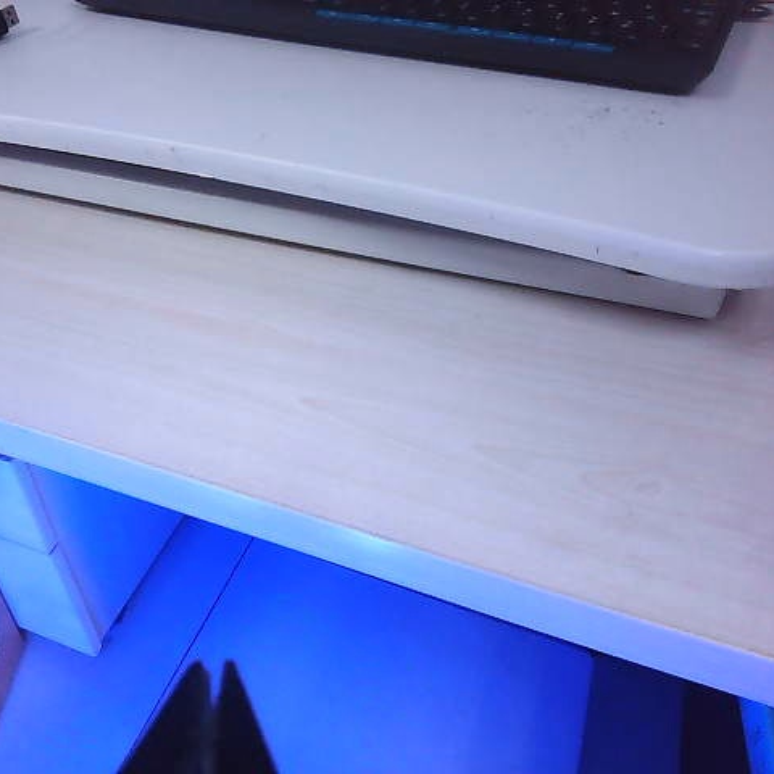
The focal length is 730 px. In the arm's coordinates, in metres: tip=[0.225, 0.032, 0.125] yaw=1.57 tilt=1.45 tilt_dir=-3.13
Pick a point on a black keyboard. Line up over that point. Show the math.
Black keyboard: pixel (439, 29)
Spot straight below the gripper: below the picture
Offset right in the picture ≈ 0.088 m
Offset up in the picture ≈ 0.416 m
Picture right, in the arm's axes = (cos(yaw), sin(yaw)) = (cos(1.57), sin(1.57)) = (0.001, 1.000)
Picture up, in the arm's axes = (-sin(yaw), cos(yaw)) = (-1.000, 0.001)
Move = offset right × picture right + offset up × picture up = 0.088 × (0.001, 1.000) + 0.416 × (-1.000, 0.001) = (-0.416, 0.088) m
Target = tip + move = (0.225, 0.032) + (-0.416, 0.088) = (-0.191, 0.120) m
Distance to move = √((-0.416)² + 0.088²) = 0.425 m
Lined up to begin with (within 0.02 m)? 0.425 ≥ 0.02, so no
